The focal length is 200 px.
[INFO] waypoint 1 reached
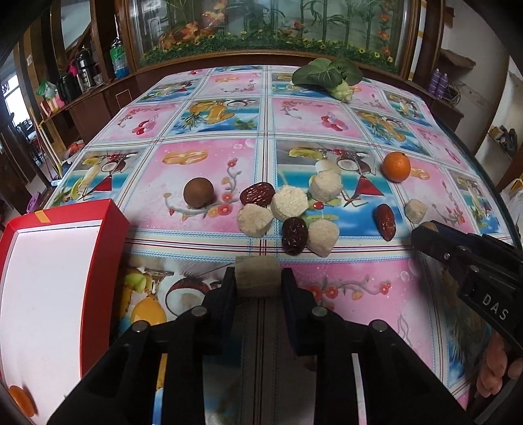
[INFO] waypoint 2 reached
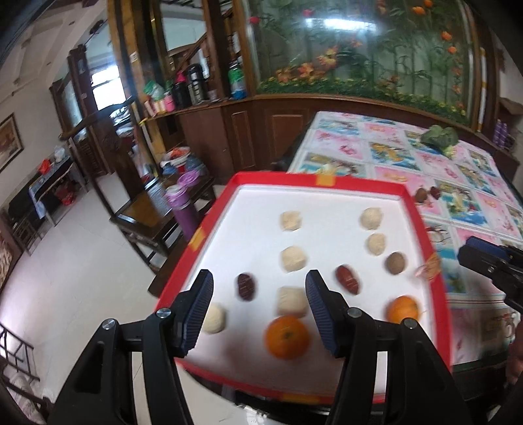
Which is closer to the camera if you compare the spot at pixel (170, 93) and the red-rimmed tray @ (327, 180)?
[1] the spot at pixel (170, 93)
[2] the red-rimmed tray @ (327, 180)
2
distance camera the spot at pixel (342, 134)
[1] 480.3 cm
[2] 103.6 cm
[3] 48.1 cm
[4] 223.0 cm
3
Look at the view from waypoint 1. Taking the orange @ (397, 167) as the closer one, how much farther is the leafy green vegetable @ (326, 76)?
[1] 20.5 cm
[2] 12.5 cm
2
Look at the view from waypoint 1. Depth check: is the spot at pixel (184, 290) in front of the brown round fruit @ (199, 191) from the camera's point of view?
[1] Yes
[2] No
1
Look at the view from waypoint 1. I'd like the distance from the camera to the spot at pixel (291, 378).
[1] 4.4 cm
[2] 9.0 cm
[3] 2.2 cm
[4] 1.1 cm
2
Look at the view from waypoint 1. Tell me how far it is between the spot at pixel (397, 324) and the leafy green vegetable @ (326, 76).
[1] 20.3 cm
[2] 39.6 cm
2
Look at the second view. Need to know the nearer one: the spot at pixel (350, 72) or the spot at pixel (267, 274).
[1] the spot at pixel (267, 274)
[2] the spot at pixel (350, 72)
1
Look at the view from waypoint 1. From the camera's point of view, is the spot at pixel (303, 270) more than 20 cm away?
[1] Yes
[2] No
2
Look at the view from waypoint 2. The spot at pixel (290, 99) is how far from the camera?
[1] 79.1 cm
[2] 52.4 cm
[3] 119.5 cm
3
